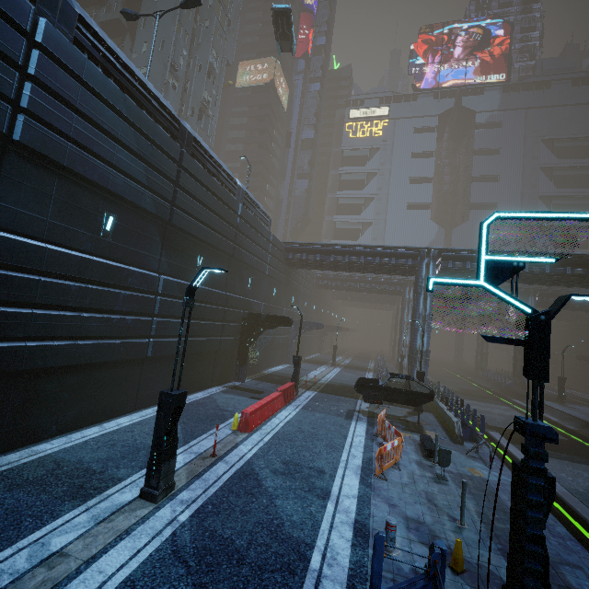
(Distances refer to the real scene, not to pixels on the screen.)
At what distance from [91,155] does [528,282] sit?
98.7 ft

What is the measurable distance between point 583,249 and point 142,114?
74.7 m

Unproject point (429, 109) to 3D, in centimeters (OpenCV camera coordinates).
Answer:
(3053, -4199, 6669)

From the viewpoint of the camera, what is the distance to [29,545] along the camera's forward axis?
5316 mm

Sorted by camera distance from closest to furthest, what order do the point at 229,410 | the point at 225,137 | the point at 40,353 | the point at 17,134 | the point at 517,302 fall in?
the point at 517,302, the point at 17,134, the point at 40,353, the point at 229,410, the point at 225,137

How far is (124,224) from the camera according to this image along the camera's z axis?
441 inches

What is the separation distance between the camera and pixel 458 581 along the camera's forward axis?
5.68 metres

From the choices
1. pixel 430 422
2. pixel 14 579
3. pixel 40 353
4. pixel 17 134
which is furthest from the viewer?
pixel 430 422

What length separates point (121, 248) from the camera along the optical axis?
1114 cm

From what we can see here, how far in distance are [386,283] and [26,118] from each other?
124ft

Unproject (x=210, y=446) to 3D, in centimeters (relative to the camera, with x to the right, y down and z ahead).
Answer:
(-291, 526, 1017)

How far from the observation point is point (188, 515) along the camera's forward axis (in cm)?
658

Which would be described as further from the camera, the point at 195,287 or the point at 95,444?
the point at 95,444

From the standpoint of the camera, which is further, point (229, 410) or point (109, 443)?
point (229, 410)

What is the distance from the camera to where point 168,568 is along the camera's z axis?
519 cm

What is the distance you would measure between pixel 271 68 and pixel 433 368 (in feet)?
225

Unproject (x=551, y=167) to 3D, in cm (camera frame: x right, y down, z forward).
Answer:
(5151, -2534, 5897)

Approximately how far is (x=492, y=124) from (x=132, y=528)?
83.6 metres

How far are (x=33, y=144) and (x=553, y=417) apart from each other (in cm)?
3451

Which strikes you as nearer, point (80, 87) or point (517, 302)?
point (517, 302)

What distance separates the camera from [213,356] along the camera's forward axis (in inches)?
717

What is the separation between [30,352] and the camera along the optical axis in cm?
835

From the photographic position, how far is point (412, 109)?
222 feet
